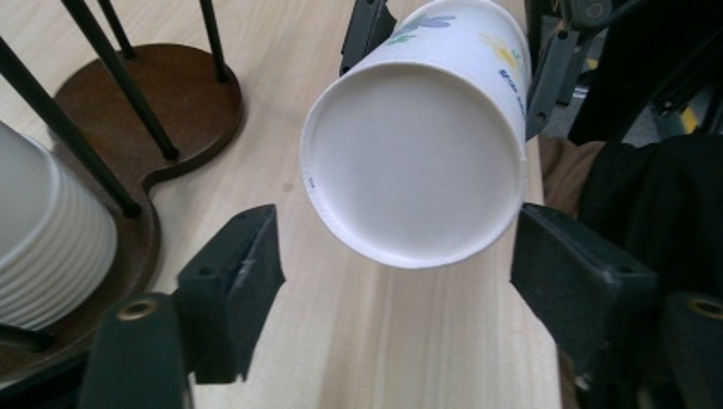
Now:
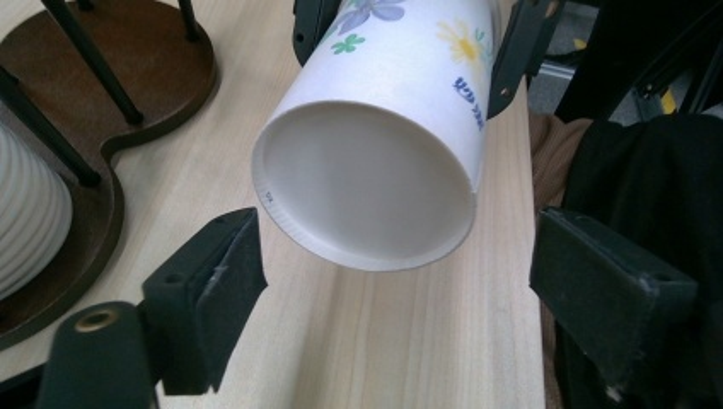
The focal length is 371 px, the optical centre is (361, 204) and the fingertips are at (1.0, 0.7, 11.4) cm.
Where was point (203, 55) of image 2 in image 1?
[231, 94]
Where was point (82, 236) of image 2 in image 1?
[125, 263]
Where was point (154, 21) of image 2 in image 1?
[188, 65]
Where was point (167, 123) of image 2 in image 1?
[200, 157]
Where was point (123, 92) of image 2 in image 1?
[161, 130]
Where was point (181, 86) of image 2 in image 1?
[212, 123]
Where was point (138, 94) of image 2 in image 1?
[174, 131]
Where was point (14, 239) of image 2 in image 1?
[71, 265]
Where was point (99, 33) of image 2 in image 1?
[141, 78]
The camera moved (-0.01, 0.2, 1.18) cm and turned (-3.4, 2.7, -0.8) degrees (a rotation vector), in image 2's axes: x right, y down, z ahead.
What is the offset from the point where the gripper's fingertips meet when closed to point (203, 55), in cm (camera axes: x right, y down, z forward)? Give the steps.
In image 1: (231, 94)
Lens distortion: small, but the shift is too small to rely on once the turn is undone
Depth: about 21.1 cm
Right of the camera: about -9.1 cm
Down from the camera: about -8.6 cm
From the fingertips = (right, down, depth) - fingertips = (-9.1, -8.6, 21.1) - (1.0, 0.7, 11.4) = (-10.1, -9.3, 9.7) cm
Between the fingers? no
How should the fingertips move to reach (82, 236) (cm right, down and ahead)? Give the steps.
In image 1: (125, 263)
Lens distortion: small
Corrected for the turn = (125, 263) rotated by (3.4, -2.7, 0.8) degrees = (101, 239)
Parallax in x = 101 - 82 = 19 px
Pixels from centre = 101 - 361 = -260 px
Depth = (focal length * move right - pixels from centre * move ahead) / parallax = (371 * (-0.01) - (-260) * 1.18) / 19 = (-3.71 - (-306.8)) / 19 = 303.09 / 19 = 16.0 cm
Right of the camera = (x - centre x) * depth / focal length = (82 - 361) * 16.0 / 371 = -12.0 cm
Down from the camera = (y - centre y) * depth / focal length = (236 - 204) * 16.0 / 371 = 1.4 cm
From the fingertips = (right, down, depth) - fingertips = (-12.0, 1.4, 16.0) - (1.0, 0.7, 11.4) = (-13.0, 0.7, 4.6) cm
Between the fingers? no
